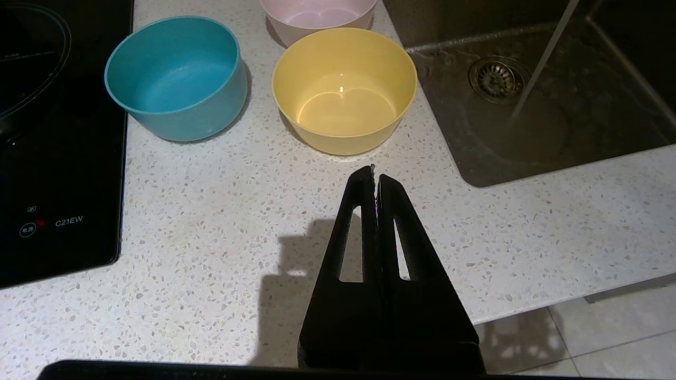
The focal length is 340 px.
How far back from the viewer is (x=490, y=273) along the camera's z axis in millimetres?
246

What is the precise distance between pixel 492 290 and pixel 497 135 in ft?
1.285

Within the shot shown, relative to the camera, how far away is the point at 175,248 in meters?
0.260

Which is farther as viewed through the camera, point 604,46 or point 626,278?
point 604,46

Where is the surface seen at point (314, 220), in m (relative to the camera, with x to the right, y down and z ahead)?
(-0.018, 0.021, 0.268)

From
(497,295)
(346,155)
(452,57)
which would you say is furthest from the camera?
(452,57)

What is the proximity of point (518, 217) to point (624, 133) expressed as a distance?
45.9cm

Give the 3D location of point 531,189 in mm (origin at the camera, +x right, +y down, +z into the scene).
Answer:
(158, -3, 275)

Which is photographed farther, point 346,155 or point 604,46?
point 604,46

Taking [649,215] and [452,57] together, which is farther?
[452,57]

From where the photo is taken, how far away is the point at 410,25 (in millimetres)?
593

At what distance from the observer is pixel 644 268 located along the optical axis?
0.249 meters

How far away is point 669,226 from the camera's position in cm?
26.3

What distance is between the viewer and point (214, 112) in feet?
0.896

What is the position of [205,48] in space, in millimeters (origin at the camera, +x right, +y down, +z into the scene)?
(-124, -137, 319)

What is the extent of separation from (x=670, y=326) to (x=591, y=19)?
2.803 feet

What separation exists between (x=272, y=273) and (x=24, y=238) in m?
0.197

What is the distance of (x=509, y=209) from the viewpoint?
267mm

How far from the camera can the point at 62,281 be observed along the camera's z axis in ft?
0.820

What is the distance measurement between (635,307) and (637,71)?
2.272 feet

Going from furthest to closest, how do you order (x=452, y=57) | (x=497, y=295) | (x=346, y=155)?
(x=452, y=57) > (x=346, y=155) > (x=497, y=295)

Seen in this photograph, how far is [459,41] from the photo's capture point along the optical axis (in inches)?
25.26
